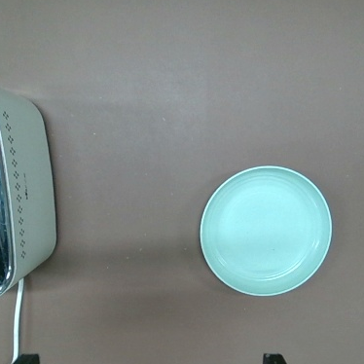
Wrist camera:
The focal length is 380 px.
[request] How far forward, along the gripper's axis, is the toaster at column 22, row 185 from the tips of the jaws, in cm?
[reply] Something like 28 centimeters.
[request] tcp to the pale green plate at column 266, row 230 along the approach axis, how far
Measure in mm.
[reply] Close to 420 millimeters.
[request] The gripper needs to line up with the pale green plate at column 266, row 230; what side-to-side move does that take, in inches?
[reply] Just about 6 inches to the right.
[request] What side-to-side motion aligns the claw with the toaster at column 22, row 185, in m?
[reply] Around 0.17 meters to the left.
